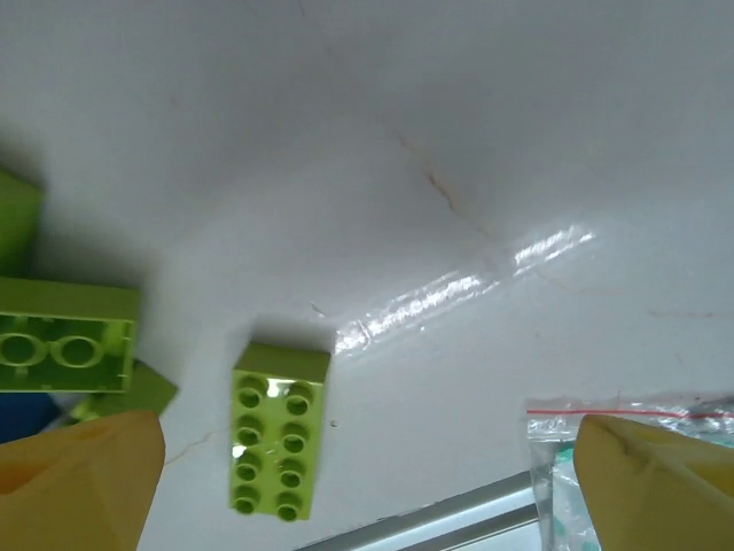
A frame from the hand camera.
How long would a straight line from the lime green brick at (280,432) to the spot at pixel (198,412) be (cm)? -> 4.4
Depth of the lime green brick at (280,432) from the viewer (cm)? -> 15.7
Estimate how far from the lens the spot at pixel (198,412) is. (in cm) -> 18.1
How far from the camera would you say the spot at pixel (181,261) is (cm)? -> 15.9
Find the distance between the spot at pixel (268,186) and the camera. (in cm) -> 14.8
what depth is the spot at pixel (408,192) at
(in cm) -> 14.6
How far is the spot at pixel (294,92) from me, looking through this camera (cm)? -> 13.8
Please tell me the depth of the spot at pixel (471,241) as seen from the camera. (in cm) -> 15.0
